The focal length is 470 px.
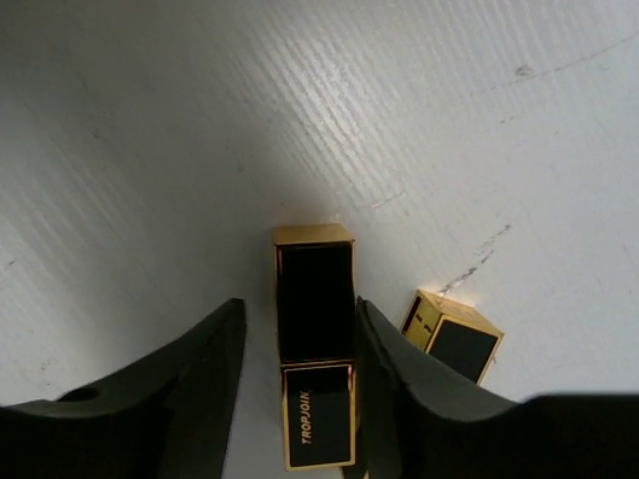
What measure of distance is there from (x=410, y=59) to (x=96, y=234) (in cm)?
10.9

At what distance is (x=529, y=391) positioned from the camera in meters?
0.177

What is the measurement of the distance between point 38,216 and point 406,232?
4.48 inches

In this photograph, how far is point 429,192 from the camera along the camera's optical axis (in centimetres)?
15.4

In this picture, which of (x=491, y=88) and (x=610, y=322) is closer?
(x=491, y=88)

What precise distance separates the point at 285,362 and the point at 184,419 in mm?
62

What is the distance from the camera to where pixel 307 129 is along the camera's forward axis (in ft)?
0.475

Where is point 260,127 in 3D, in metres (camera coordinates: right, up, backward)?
(-0.018, 0.034, -0.143)

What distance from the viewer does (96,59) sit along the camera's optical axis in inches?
5.24

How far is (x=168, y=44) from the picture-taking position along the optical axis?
0.135 meters

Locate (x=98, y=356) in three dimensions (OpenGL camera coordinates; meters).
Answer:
(-0.072, -0.038, -0.152)

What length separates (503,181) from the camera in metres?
0.157

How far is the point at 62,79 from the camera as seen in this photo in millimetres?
133

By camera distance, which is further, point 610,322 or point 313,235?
point 610,322

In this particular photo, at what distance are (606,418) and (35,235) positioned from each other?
5.99 inches

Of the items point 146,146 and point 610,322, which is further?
point 610,322

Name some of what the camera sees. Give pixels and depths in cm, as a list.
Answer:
- black-and-gold lipstick tube [317, 358]: 13.8 cm

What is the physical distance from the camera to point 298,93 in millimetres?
142
